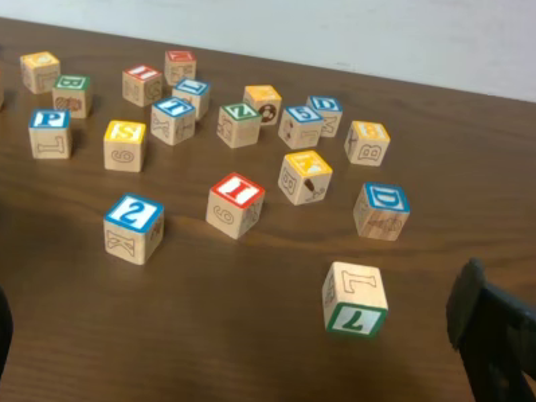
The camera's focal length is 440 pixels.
Taking x to grow rightward, would the offset dx = x_object - x_centre for the block at (x=136, y=217) be negative or positive?
[A] positive
[B] negative
[B] negative
If this photo were printed across a two-page spread, which page would the block at (x=136, y=217) be on, left or right?
[A] right
[B] left
[B] left
